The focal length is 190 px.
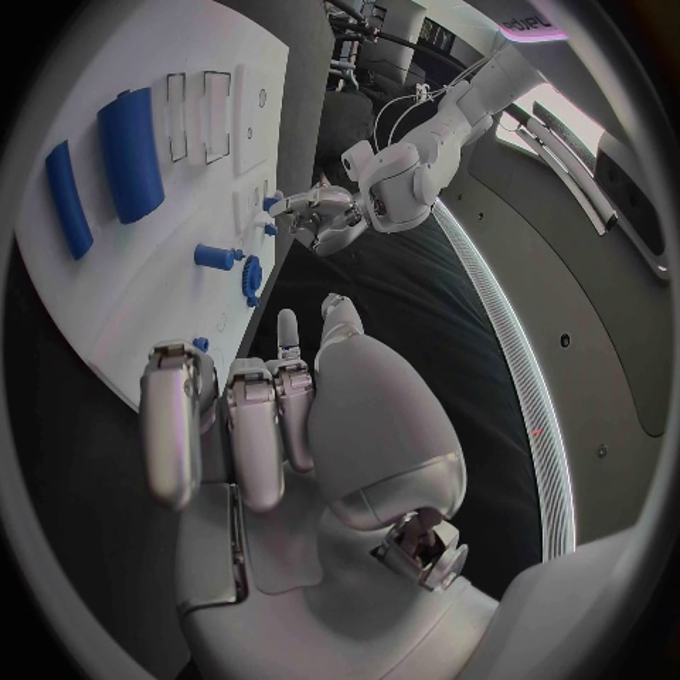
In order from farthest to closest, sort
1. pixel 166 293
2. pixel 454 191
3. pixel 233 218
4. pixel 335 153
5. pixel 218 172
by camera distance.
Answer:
pixel 454 191, pixel 335 153, pixel 233 218, pixel 218 172, pixel 166 293

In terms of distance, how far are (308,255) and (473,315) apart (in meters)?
1.335

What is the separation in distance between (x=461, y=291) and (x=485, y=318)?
0.289 metres

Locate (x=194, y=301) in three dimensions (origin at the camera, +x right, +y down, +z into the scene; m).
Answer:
(-0.140, -0.031, 0.160)

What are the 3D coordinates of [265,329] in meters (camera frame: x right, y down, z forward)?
(-0.296, -0.035, 0.786)

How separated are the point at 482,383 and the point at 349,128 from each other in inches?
62.90

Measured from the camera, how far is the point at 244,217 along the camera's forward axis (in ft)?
0.772

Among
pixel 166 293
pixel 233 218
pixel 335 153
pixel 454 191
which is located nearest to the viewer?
pixel 166 293

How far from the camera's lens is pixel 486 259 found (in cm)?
149.5

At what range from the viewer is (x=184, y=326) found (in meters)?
0.148

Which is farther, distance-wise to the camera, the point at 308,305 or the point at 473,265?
the point at 473,265

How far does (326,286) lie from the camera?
3.334 ft

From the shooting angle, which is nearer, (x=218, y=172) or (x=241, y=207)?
(x=218, y=172)

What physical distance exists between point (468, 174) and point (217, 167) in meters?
2.990

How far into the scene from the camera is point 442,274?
1487 mm

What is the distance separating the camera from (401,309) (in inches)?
42.84

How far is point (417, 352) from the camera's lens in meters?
0.956

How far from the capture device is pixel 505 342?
1128 mm

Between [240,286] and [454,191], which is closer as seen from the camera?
[240,286]

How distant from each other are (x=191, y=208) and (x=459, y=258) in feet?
7.931

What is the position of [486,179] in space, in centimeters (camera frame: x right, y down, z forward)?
(174.9, -148.1, 148.0)

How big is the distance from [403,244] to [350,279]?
2.589 ft

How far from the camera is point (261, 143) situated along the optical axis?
21.3 cm
